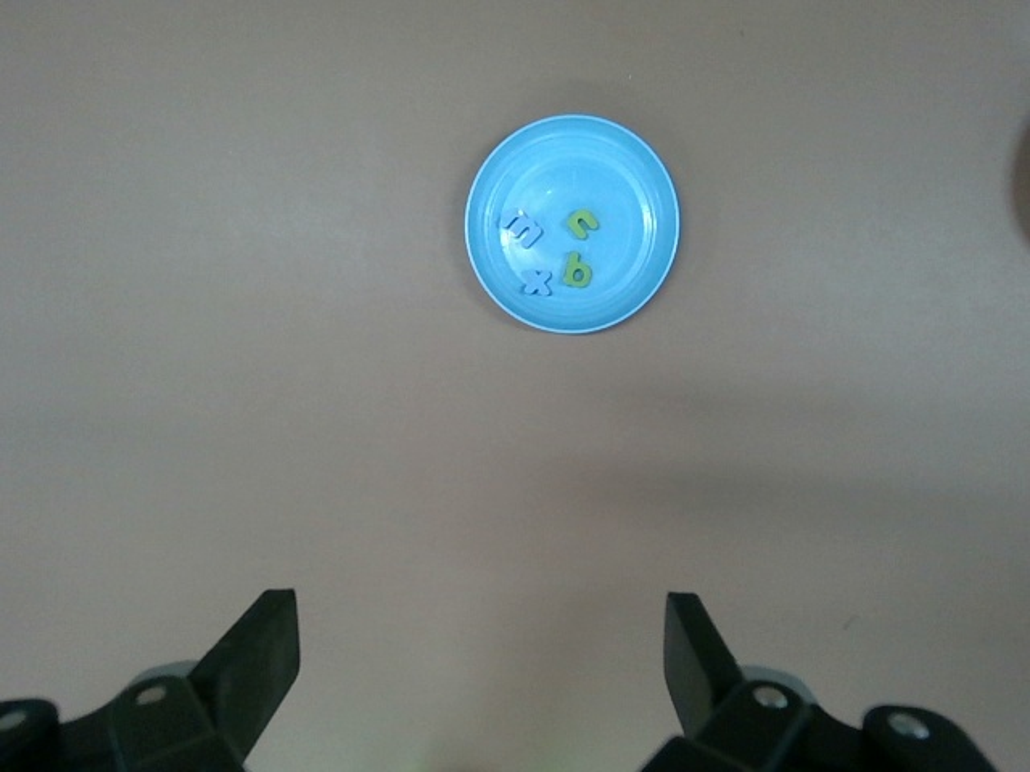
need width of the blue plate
It's about 199 mm across.

